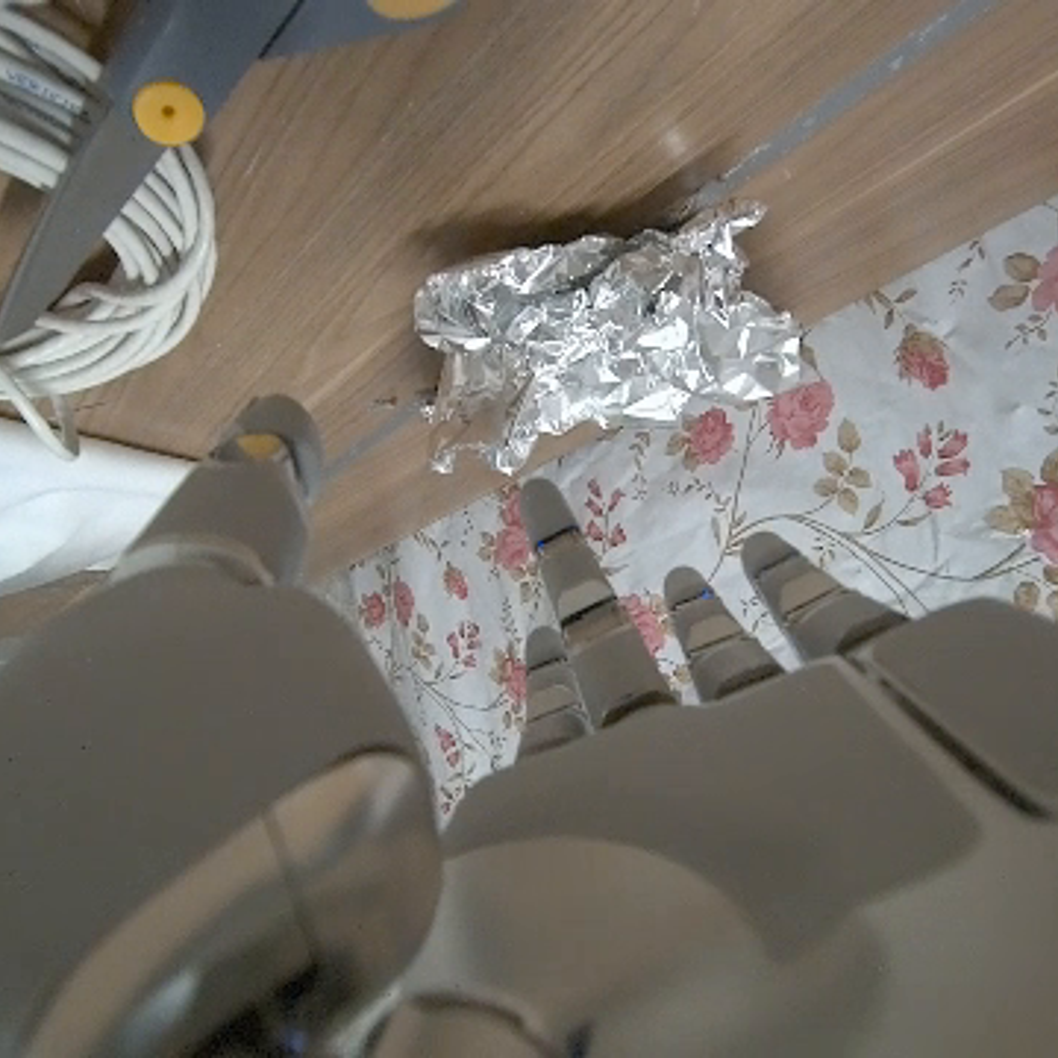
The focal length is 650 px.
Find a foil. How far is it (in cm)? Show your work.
Location: (606, 330)
Edges: (450, 379), (749, 292)
Apparent span = sqrt((749 - 450)^2 + (379 - 292)^2) = 311 px
Real span ≈ 16.0 cm
Depth = focal length * real span / apparent span = 650 * 16.0 / 311 = 33.4 cm
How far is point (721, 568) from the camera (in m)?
0.638
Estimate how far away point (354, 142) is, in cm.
23.7
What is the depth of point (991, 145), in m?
0.368
